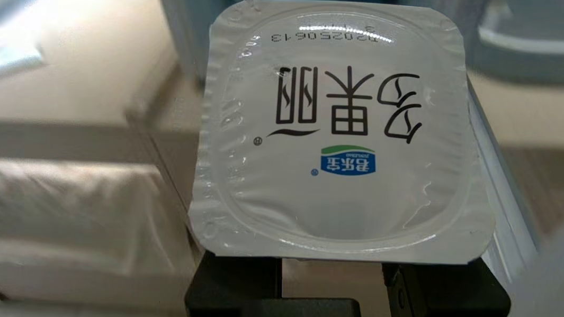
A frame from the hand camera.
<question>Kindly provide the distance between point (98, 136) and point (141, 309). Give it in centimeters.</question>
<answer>87.8 cm</answer>
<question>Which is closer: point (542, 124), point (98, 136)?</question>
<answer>point (542, 124)</answer>
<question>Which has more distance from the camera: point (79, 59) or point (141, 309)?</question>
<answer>point (141, 309)</answer>
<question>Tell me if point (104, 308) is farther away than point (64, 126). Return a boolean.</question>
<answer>true</answer>
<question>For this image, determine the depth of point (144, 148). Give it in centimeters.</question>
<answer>53.4 cm</answer>
